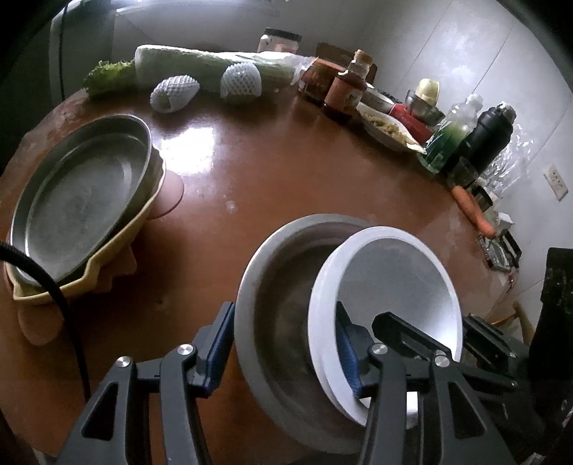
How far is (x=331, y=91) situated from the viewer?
32.1cm

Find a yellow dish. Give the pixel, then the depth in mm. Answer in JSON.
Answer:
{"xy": [107, 258], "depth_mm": 83}

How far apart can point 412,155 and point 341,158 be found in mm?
263

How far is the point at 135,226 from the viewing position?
0.301 feet

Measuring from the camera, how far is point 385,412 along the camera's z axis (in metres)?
0.046

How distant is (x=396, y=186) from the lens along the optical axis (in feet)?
0.953

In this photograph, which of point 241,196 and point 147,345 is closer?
point 147,345

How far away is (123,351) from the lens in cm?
9.7

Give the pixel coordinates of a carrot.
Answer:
(473,211)

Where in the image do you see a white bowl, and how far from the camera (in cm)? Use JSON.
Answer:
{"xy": [394, 286], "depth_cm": 13.1}

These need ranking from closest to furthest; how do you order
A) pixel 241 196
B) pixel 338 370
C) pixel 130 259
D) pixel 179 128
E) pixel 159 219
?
pixel 338 370 → pixel 130 259 → pixel 159 219 → pixel 241 196 → pixel 179 128

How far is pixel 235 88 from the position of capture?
0.241 metres

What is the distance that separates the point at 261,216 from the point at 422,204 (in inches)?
10.53

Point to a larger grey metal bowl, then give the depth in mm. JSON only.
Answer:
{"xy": [283, 279], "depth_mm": 117}

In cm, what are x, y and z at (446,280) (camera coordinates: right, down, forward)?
(10.4, 2.0, 11.3)

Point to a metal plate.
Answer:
(82, 200)

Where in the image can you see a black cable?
(54, 286)

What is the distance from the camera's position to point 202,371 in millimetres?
68

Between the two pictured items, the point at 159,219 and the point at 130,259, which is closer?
the point at 130,259

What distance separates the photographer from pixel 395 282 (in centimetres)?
13.0

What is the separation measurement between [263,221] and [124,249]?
110 mm

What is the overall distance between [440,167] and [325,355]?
0.516 meters

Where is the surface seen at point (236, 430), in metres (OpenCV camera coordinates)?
(-0.029, 0.107, 0.095)
